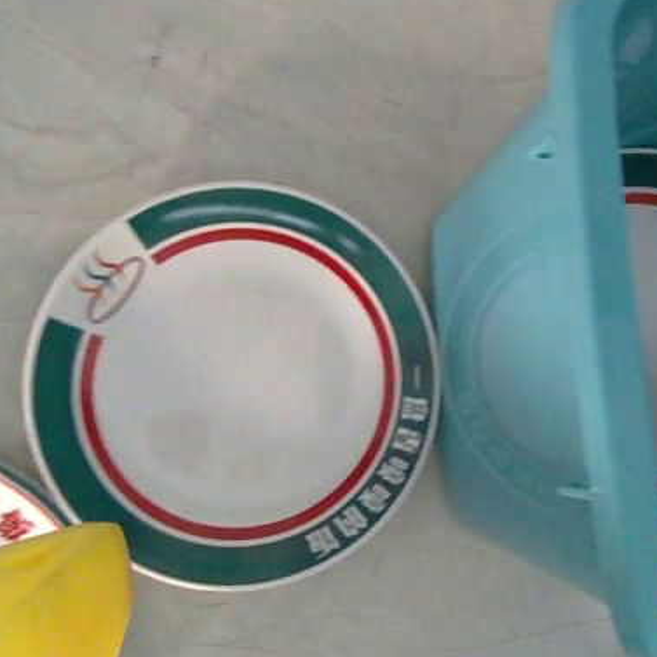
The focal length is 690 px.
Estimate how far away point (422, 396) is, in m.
0.346
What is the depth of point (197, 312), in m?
0.323
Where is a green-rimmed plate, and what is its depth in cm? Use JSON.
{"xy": [230, 368], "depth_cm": 32.3}
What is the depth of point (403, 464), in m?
0.338
